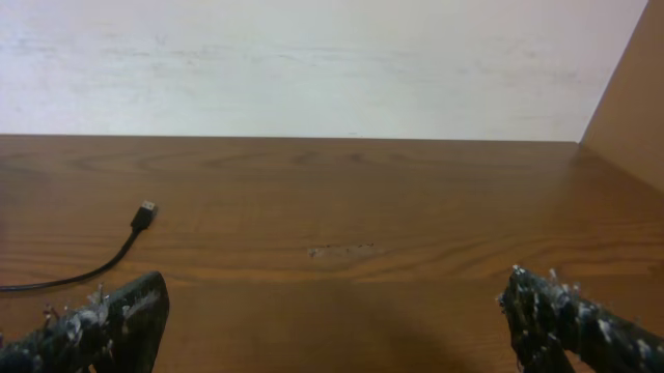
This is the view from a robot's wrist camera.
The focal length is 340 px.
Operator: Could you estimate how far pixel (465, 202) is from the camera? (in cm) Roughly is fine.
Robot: 45 cm
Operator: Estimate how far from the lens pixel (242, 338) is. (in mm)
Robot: 265 mm
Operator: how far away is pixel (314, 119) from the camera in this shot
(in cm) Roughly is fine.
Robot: 59 cm
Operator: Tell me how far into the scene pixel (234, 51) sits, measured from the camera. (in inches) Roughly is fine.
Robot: 21 in
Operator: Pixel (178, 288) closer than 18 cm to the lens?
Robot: no
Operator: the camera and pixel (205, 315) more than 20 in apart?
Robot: no
